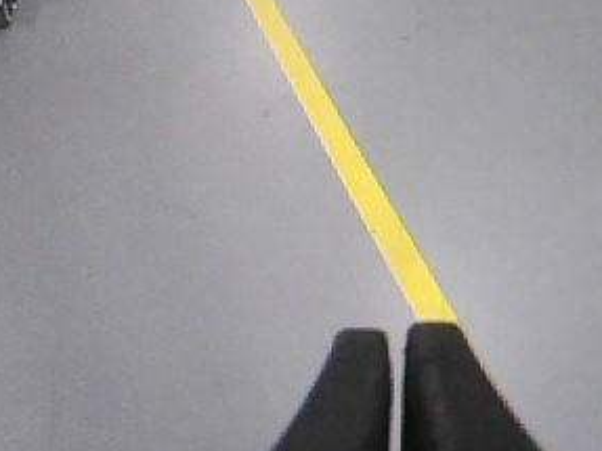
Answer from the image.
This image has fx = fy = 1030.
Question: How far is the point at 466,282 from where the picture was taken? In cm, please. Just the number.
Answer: 138.1

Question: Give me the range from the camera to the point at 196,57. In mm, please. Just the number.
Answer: 1933

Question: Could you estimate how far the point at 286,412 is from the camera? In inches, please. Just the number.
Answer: 53.1

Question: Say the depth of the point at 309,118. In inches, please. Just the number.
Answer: 70.7

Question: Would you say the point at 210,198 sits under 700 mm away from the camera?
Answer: No.

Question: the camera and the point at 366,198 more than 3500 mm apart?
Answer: No.

